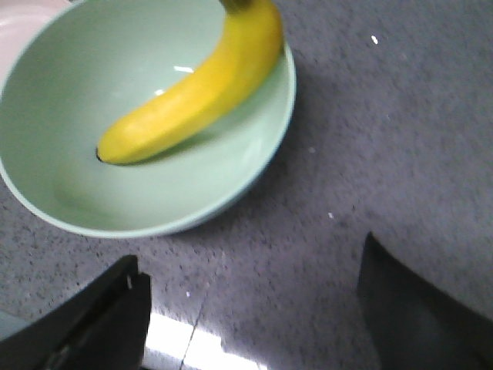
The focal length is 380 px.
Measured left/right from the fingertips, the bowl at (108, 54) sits 11.4 cm left.
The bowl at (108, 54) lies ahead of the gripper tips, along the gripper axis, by 22.6 cm.
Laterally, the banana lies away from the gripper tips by 0.5 cm left.
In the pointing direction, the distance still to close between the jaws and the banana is 15.7 cm.
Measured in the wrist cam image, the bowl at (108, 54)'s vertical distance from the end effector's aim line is 5.5 cm up.
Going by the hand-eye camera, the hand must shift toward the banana up.
